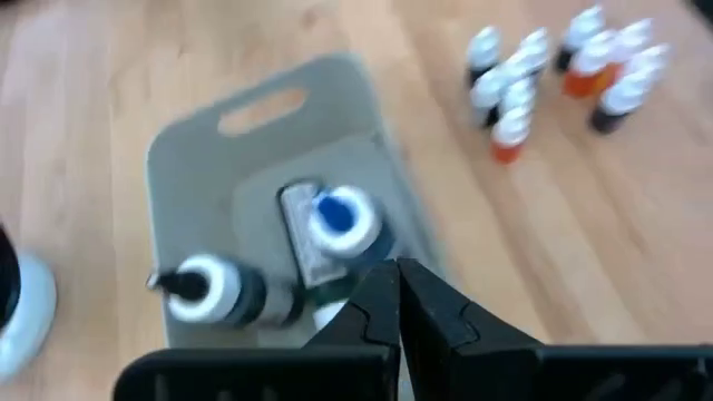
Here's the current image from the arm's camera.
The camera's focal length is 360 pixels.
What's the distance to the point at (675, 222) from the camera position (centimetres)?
It's roughly 21.1 centimetres from the lens.
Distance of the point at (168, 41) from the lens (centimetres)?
I'd estimate 36.0 centimetres.
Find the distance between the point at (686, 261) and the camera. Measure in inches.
I'd estimate 8.0 inches.
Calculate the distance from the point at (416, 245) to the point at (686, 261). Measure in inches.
Roughly 6.0 inches.
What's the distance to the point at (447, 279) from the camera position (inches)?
It's about 8.9 inches away.
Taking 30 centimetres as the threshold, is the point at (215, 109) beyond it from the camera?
No.
